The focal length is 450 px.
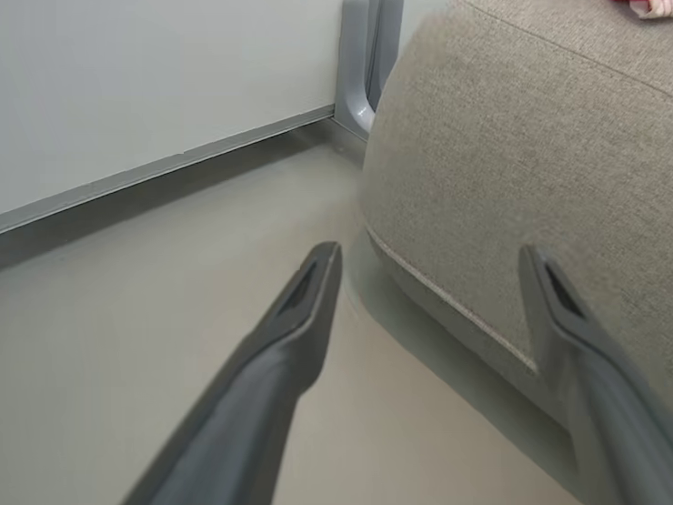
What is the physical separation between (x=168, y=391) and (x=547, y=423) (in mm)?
359

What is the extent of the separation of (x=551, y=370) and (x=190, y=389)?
0.396 metres

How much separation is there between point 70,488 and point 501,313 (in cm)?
35.2

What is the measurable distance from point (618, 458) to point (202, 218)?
0.560 m

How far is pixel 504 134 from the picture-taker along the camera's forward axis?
0.884 feet

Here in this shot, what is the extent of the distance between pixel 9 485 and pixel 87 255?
23.2cm

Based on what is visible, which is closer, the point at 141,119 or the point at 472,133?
the point at 472,133

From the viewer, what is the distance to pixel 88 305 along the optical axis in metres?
0.480

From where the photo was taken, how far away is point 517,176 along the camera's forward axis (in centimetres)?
27.0

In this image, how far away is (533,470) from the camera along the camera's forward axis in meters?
0.391

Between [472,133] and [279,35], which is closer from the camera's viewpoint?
[472,133]

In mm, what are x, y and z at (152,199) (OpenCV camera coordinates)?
(-223, -67, 589)

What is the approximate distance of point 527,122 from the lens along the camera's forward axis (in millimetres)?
258

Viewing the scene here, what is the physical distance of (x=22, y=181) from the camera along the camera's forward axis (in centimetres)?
44.3

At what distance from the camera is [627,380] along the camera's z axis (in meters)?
0.065

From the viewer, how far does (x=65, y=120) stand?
17.07 inches

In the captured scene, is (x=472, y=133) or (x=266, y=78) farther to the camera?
(x=266, y=78)

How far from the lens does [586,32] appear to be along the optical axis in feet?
0.804

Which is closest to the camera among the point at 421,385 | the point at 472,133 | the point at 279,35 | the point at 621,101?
the point at 621,101

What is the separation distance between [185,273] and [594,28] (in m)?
0.449

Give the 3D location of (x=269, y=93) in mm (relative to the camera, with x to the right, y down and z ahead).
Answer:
(-81, -201, 568)

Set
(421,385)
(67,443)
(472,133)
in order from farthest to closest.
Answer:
(421,385) > (67,443) > (472,133)

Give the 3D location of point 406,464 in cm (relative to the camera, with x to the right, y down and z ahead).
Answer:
(6.3, 18.7, 39.2)
